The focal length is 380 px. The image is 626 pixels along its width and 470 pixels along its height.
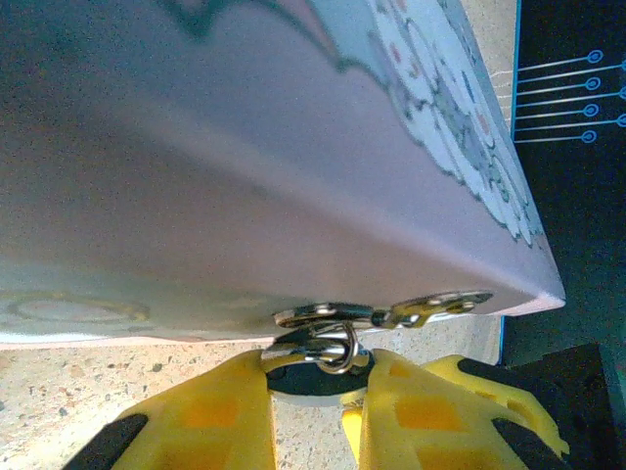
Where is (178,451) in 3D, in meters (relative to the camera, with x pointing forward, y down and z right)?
(0.057, 0.033, -0.020)

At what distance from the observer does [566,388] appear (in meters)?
0.143

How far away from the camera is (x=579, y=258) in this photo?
1.817 ft

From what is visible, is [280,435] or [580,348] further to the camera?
[280,435]

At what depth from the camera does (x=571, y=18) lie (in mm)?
544

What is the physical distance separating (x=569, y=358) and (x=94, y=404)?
17.5 cm

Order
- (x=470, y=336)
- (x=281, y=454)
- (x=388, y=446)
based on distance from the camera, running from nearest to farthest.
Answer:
(x=388, y=446) → (x=281, y=454) → (x=470, y=336)

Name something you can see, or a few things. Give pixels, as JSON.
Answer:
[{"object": "padlock", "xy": [311, 380]}, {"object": "shiny metal shackle", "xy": [339, 351]}]

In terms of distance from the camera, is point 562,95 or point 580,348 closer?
point 580,348

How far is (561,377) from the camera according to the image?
0.483 ft

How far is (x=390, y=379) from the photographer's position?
0.248ft

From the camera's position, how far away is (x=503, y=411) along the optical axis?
0.064 metres

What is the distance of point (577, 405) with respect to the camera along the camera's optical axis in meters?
0.136

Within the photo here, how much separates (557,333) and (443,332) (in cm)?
32.3

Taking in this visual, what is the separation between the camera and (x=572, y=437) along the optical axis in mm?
124

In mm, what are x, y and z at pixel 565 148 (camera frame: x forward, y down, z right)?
(557, -127, 374)

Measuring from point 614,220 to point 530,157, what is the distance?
144mm
